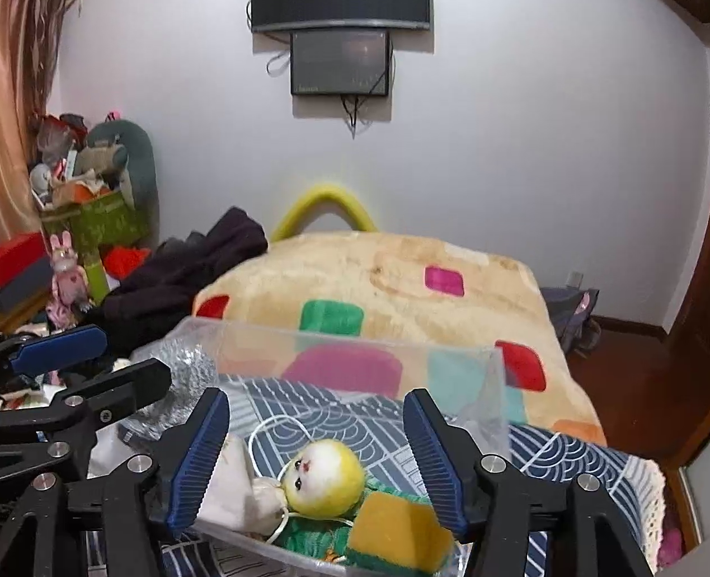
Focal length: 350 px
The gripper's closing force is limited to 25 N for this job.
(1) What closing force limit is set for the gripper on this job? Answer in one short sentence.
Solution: The closing force is limited to 25 N.
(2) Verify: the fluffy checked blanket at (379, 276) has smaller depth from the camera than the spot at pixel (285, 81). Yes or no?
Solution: yes
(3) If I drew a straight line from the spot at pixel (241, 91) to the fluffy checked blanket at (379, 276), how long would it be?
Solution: 1.17 meters
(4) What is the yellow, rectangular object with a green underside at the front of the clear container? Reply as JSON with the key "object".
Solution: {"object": "sponge"}
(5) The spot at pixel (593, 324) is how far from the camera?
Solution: 1.38 meters
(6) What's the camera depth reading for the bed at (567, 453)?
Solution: 0.22 meters
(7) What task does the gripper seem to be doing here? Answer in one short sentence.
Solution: It seems to be picking up or placing items in a clear plastic bin.
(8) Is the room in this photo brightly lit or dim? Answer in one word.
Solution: Dim
